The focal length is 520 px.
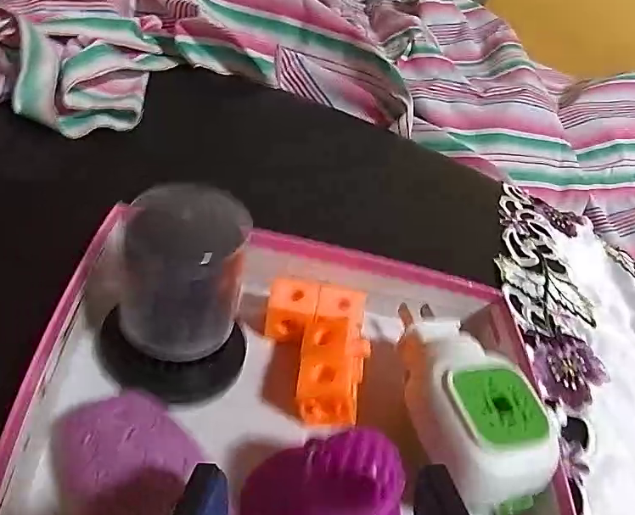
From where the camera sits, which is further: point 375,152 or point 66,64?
point 375,152

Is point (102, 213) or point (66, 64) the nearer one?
point (102, 213)

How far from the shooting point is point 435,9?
2.223 feet

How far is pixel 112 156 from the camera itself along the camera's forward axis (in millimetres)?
283

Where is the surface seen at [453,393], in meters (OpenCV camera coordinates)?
(0.046, 0.044, 0.166)

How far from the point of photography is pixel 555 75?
77.3cm

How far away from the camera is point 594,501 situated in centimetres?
19.5

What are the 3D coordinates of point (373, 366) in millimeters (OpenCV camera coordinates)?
(24, 46, 218)

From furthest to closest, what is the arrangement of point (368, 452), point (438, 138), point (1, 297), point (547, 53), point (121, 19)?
point (547, 53) > point (438, 138) > point (121, 19) > point (1, 297) > point (368, 452)

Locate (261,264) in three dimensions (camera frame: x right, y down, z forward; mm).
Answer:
(-24, 3, 223)

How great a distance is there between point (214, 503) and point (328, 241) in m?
0.190

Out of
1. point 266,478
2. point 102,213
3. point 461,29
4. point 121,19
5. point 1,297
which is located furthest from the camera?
point 461,29

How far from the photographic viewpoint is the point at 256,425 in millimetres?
181

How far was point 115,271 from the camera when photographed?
0.677ft

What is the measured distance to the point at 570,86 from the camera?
0.749 meters

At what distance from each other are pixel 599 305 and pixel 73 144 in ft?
1.167

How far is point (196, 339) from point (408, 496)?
9.5cm

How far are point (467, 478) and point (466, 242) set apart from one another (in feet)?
0.639

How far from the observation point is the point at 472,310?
0.238 meters

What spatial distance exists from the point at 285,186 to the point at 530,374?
17.4cm

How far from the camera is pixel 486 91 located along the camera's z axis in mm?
591

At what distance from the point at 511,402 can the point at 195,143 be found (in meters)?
0.240

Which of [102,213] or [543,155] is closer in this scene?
[102,213]
